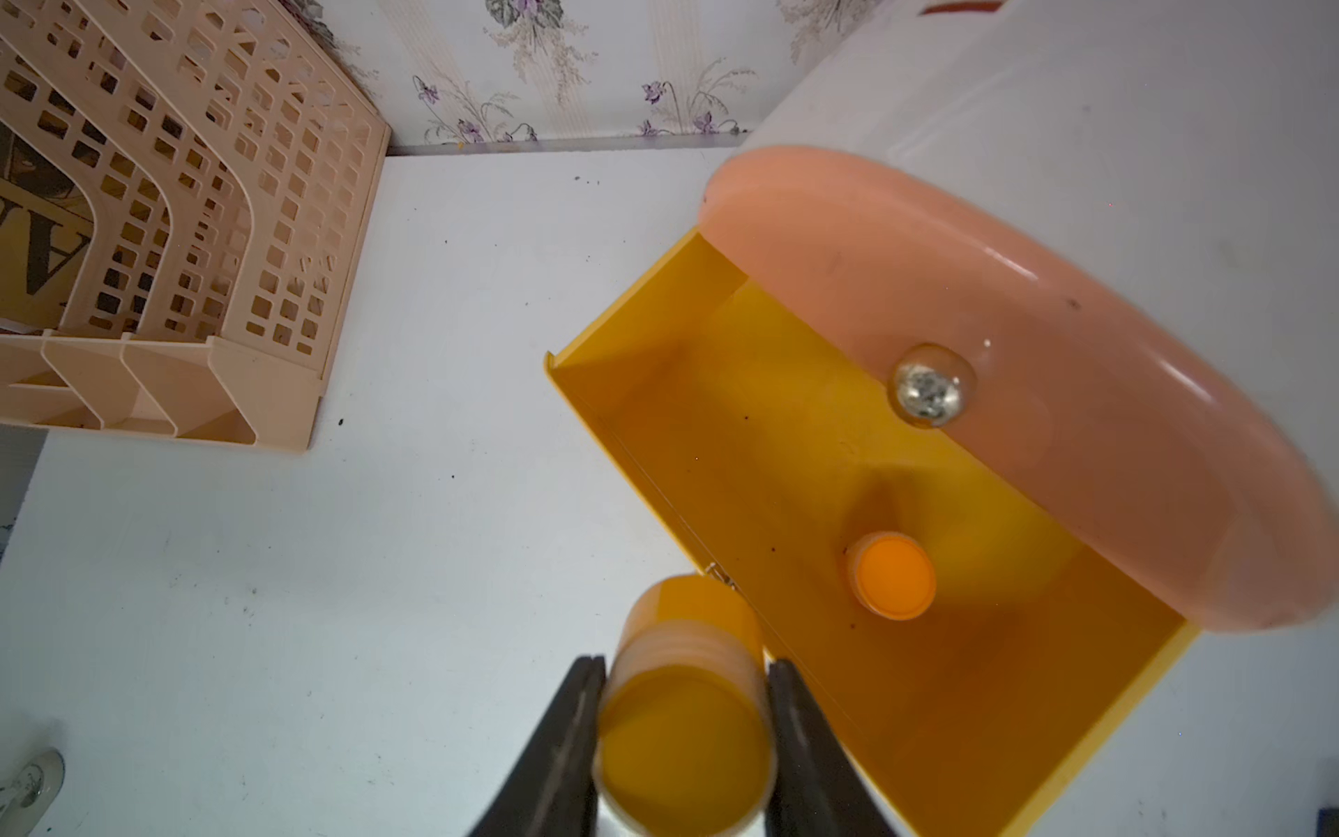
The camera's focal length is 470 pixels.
How wide do my fingers need to spread to hold the orange lid? Answer: ~35 mm
Give an estimate of the distance between the orange lid @ (891, 577) and the cabinet @ (1087, 109). Answer: ~158 mm
Estimate how far from the lens the cabinet is. Answer: ~103 mm
